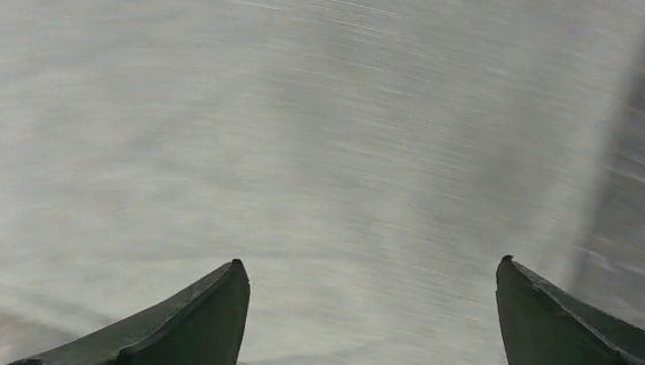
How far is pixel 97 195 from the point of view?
28.9 centimetres

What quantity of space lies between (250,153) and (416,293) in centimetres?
11.2

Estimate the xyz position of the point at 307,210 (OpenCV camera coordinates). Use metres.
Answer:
(-0.007, 0.015, 0.261)

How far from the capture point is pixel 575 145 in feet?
0.735

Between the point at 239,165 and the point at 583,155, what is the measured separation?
16.8 centimetres

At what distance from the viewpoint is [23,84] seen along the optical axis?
290mm

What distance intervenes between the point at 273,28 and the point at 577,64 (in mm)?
143

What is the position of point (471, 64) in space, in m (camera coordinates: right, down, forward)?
(0.069, -0.054, 0.230)

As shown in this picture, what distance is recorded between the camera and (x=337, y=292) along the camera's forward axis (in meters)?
0.265

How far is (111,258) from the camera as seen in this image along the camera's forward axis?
294 mm

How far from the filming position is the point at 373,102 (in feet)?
0.802

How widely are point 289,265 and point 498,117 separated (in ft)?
0.426

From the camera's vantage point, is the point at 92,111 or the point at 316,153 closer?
the point at 316,153

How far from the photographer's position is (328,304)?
0.268 metres

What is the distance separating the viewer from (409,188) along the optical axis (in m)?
0.247

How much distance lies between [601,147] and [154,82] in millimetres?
221

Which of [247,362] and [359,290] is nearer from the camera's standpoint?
[359,290]

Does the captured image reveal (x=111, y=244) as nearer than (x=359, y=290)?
No

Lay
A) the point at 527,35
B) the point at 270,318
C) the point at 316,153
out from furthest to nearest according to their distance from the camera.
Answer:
the point at 270,318, the point at 316,153, the point at 527,35

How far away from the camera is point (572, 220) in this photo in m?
0.230

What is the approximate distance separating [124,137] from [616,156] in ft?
0.808

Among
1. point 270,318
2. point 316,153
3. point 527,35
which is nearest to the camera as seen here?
point 527,35

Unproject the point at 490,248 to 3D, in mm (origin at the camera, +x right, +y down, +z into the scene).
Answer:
(84, 33, 242)
